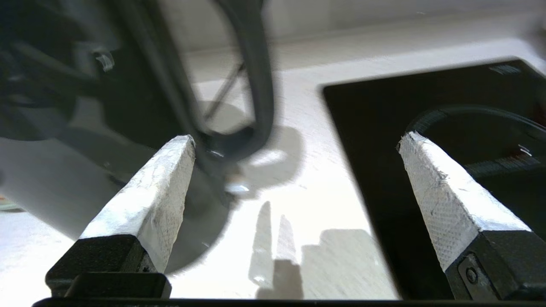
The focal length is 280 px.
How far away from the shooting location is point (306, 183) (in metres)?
0.299

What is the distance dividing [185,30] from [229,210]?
0.250m

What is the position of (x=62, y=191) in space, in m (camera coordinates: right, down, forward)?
(-0.114, 0.018, 0.150)

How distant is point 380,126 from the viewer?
339 mm

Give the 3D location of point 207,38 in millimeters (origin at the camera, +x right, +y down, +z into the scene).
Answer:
(-90, -166, 381)

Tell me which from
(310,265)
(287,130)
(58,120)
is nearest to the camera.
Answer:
(58,120)

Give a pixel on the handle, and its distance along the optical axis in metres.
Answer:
[261, 85], 0.160 metres

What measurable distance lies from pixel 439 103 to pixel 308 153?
19.1cm

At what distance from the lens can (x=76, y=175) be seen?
0.145 m

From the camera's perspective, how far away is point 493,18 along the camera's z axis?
0.424 meters

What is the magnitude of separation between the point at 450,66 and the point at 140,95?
17.18 inches

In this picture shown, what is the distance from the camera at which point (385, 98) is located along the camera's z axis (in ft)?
1.214

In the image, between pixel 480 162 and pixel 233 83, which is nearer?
pixel 480 162

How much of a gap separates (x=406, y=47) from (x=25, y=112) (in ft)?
1.520

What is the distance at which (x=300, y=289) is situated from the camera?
0.769ft

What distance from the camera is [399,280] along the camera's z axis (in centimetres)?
23.2

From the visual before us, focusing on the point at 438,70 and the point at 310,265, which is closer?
the point at 310,265

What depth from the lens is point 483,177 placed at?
0.942 feet
